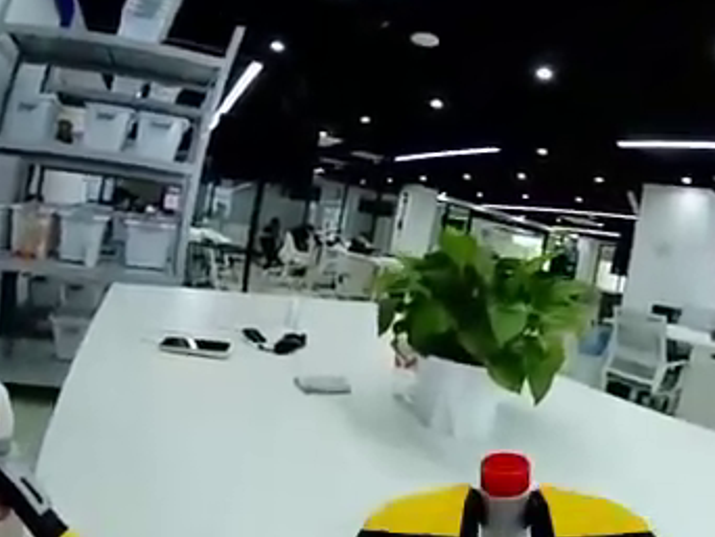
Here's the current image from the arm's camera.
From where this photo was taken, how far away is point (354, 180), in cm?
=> 589
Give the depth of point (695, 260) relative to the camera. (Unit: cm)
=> 394
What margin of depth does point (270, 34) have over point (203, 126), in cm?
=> 170
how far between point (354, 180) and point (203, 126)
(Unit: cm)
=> 382
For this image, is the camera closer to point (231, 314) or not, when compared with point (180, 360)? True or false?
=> False
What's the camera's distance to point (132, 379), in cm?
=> 70
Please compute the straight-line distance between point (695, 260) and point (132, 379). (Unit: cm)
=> 531
